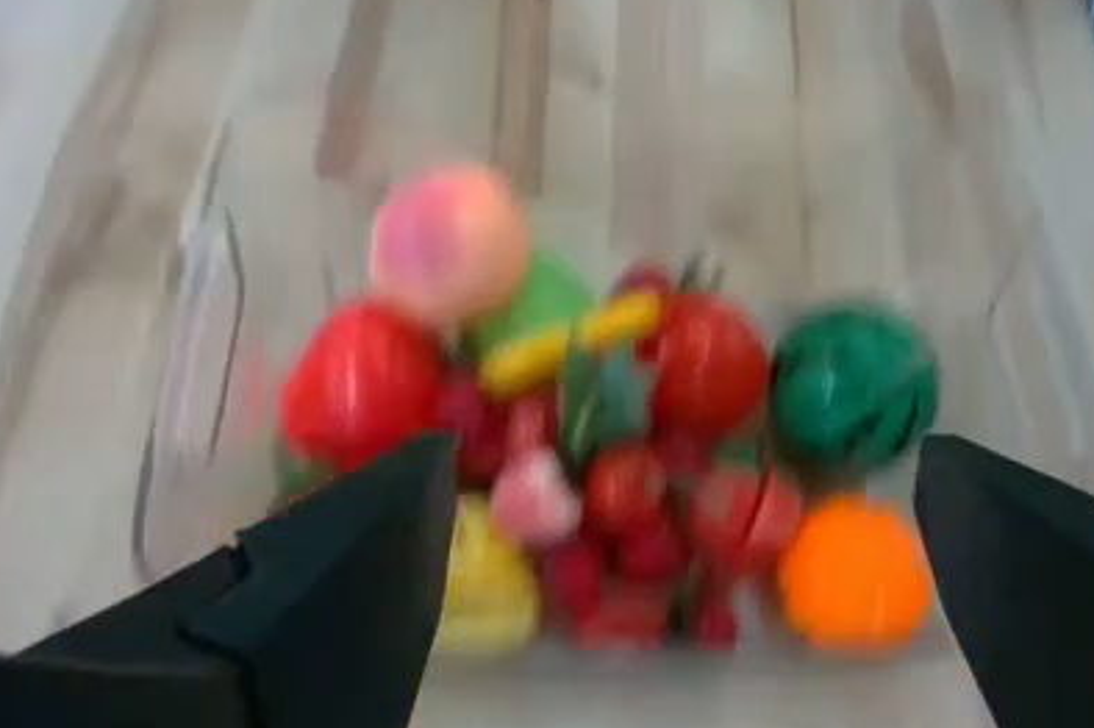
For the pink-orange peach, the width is 5.3 centimeters.
